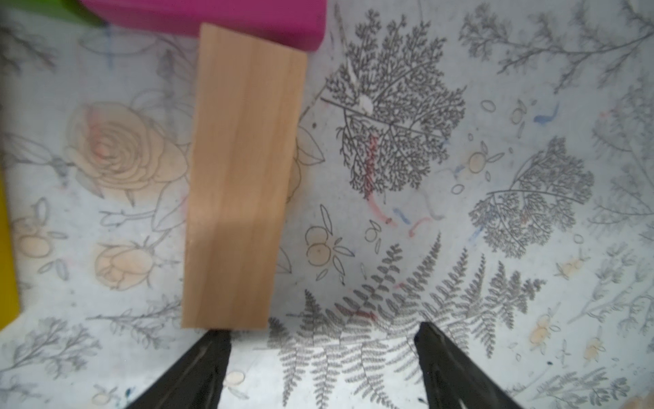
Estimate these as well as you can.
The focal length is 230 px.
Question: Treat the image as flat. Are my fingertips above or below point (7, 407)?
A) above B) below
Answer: A

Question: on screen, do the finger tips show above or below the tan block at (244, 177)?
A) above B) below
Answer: B

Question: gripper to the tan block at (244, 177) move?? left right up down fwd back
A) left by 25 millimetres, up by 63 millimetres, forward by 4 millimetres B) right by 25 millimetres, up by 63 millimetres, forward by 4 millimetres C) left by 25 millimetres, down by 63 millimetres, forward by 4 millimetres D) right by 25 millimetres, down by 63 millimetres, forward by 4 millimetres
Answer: A

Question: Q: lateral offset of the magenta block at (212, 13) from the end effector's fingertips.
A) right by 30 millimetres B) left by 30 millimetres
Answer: B

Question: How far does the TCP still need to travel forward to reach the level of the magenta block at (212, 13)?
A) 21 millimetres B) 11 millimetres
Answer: B

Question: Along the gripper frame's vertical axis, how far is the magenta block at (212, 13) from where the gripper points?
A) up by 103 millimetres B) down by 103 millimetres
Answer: A

